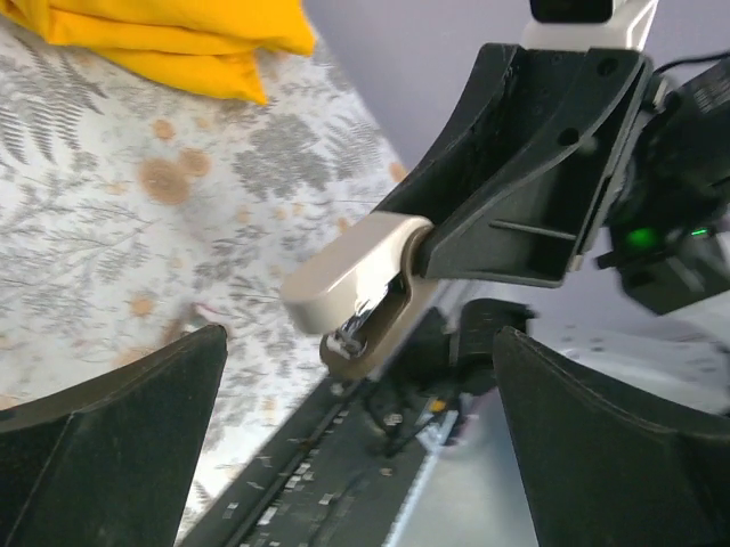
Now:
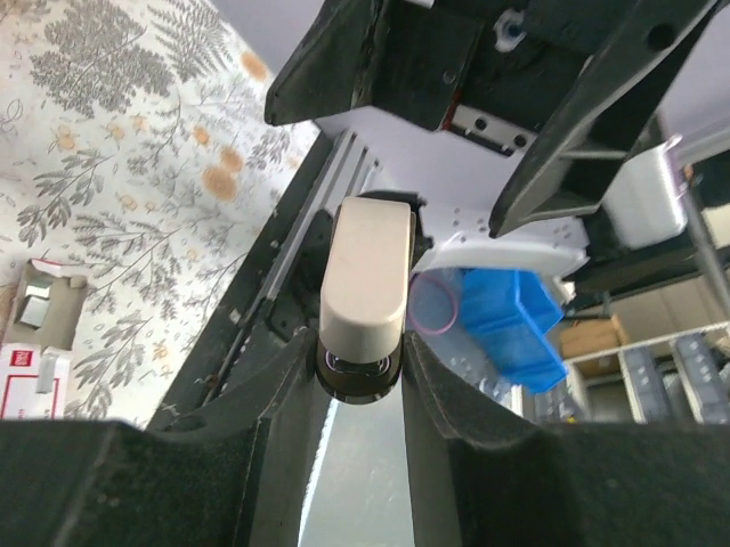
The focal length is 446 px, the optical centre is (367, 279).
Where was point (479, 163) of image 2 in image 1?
[601, 289]
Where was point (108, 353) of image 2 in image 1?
[229, 395]
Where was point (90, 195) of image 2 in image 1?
[249, 261]
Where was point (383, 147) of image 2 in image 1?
hidden
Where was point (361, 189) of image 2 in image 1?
[472, 297]
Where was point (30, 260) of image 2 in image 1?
[193, 304]
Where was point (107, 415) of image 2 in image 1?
[217, 449]
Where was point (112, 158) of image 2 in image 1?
[271, 235]
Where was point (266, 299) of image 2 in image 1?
[369, 379]
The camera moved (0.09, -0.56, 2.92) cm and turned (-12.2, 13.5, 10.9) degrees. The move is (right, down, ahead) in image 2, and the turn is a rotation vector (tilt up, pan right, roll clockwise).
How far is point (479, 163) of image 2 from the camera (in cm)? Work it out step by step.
Same point in image 1: (601, 289)
Lens distortion: small
Without the rotation = (601, 289) rotated by (12.2, -13.5, -10.9) degrees = (473, 164)
Parallax in x = 473 − 479 = -6 px, too small to triangulate
Depth ≈ 74.3 cm
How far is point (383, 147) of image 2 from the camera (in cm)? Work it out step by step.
Same point in image 1: hidden, so can't triangulate
Depth ≈ 74.5 cm
